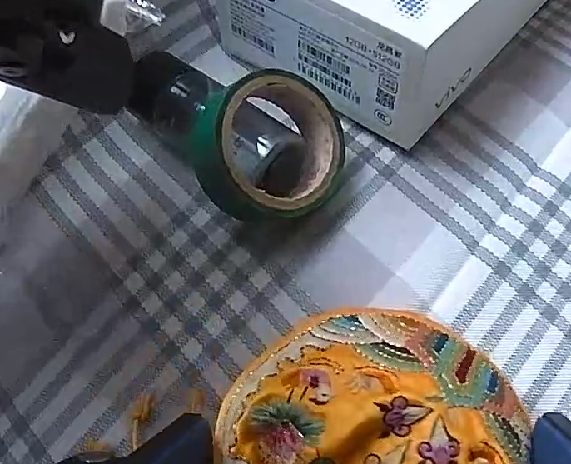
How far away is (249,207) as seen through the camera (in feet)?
0.622

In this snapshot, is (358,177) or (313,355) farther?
(358,177)

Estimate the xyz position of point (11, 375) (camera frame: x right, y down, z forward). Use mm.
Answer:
(-92, 45, 189)

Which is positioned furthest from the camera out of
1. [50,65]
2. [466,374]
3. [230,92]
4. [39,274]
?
[39,274]

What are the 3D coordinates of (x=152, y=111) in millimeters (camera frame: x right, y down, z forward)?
(-47, -42, 214)

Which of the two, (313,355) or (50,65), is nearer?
(50,65)

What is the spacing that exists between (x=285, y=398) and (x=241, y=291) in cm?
7.7

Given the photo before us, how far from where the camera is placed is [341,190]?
0.217m

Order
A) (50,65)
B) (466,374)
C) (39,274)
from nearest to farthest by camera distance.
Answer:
(50,65) < (466,374) < (39,274)

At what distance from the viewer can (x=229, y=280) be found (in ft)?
0.663

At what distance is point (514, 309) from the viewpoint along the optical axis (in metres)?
0.188

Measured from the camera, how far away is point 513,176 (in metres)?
0.214

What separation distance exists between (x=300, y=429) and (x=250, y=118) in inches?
4.16

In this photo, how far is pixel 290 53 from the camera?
22.3cm

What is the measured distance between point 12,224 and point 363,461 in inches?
6.24

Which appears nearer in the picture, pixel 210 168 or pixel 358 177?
pixel 210 168

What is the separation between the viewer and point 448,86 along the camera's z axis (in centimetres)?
21.3

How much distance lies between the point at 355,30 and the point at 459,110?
6.3cm

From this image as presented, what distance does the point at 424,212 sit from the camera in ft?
0.687

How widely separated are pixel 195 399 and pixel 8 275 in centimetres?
8.3

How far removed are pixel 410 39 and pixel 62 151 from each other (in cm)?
13.3

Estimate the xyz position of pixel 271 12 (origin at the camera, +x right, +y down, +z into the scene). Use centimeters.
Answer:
(-0.6, -7.7, 21.2)

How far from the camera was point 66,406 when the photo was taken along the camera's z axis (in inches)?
7.21
